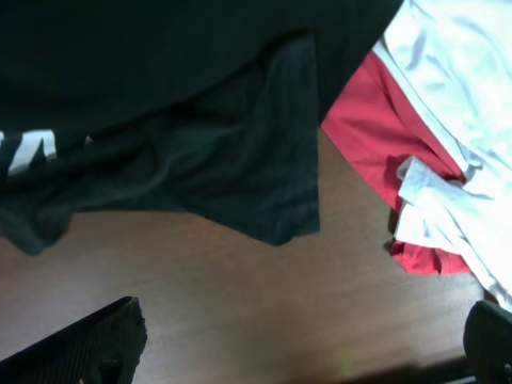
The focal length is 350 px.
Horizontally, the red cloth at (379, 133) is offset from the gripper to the right.
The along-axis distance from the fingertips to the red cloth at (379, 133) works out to two hundred forty millimetres.
